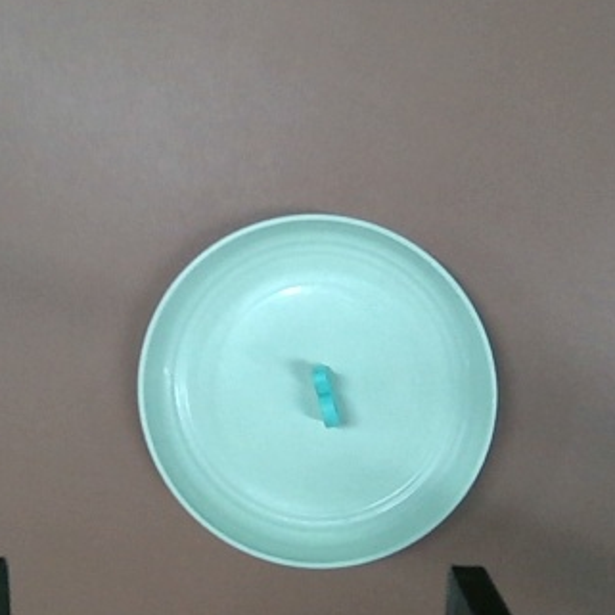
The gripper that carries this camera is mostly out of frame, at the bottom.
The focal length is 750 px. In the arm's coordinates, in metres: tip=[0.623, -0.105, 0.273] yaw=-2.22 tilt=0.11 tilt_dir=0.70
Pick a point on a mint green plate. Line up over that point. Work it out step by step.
Mint green plate: at (294, 294)
Spot straight below the gripper: (310, 395)
Error right in the picture ≈ -0.008 m
Error up in the picture ≈ 0.060 m
Picture right, in the arm's axes = (cos(yaw), sin(yaw)) = (cos(-2.22), sin(-2.22)) = (-0.605, -0.797)
Picture up, in the arm's axes = (-sin(yaw), cos(yaw)) = (0.797, -0.605)
Move = error right × picture right + error up × picture up = -0.008 × (-0.605, -0.797) + 0.060 × (0.797, -0.605) = (0.053, -0.030) m
New position = tip + move = (0.623, -0.105) + (0.053, -0.030) = (0.676, -0.135) m
Length of the move = √(0.053² + (-0.030)²) = 0.061 m
Lined up before the move (within 0.02 m)? 0.061 ≥ 0.02, so no
